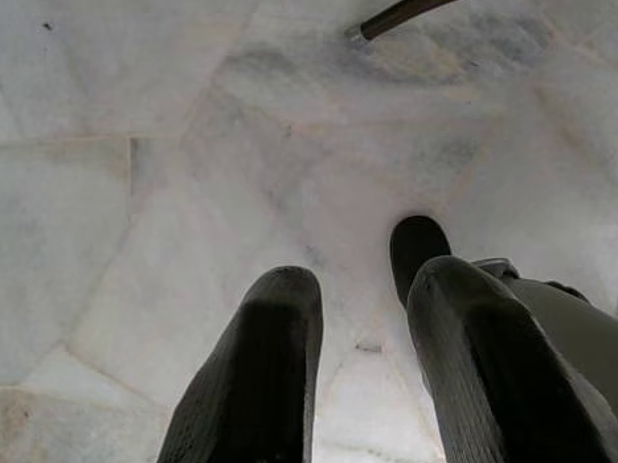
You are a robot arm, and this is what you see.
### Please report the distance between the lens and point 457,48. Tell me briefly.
The camera is separated from point 457,48 by 65.3 centimetres.

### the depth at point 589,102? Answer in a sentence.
The distance between the camera and point 589,102 comes out to 63.6 centimetres.

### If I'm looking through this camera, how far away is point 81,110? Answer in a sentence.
In this image, the depth of point 81,110 is roughly 71.6 centimetres.

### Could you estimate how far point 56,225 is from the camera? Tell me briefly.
The distance from the camera to point 56,225 is 72.1 centimetres.

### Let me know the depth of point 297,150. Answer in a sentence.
The distance between the camera and point 297,150 comes out to 67.8 centimetres.

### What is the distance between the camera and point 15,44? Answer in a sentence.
Relative to the camera, point 15,44 sits at a depth of 73.1 centimetres.

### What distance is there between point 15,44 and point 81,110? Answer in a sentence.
A straight line from point 15,44 to point 81,110 would be 13.0 centimetres long.

